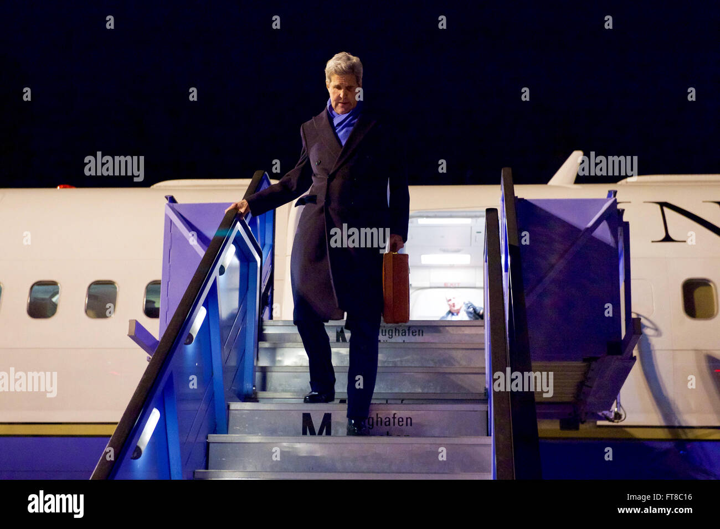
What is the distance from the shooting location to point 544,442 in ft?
20.4

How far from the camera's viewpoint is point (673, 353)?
6.47m

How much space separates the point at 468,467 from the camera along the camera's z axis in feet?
10.9

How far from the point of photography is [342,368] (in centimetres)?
424

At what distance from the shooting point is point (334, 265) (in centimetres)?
356

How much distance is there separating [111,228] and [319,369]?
4488 millimetres

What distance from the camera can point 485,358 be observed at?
4.29m

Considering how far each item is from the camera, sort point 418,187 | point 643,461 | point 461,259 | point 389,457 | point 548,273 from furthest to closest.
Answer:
point 461,259
point 418,187
point 643,461
point 548,273
point 389,457

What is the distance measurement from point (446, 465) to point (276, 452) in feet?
2.87

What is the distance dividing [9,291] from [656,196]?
701cm

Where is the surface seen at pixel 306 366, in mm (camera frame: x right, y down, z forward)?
(-341, 645, 4172)

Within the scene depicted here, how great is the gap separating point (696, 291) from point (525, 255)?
3.09 metres

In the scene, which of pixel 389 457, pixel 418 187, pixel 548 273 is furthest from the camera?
pixel 418 187

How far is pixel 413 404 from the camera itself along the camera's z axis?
12.2ft

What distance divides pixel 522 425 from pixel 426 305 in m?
7.21

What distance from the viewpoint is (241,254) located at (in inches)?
171

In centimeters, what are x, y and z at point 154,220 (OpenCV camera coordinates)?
(-228, -49, 732)

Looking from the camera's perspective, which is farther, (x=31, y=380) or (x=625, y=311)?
(x=31, y=380)

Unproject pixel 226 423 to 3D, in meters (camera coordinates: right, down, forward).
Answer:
(-0.75, 0.90, 3.73)

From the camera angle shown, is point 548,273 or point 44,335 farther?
point 44,335

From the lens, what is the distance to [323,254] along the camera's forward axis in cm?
364

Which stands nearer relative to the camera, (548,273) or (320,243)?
(320,243)

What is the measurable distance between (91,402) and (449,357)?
4.16m
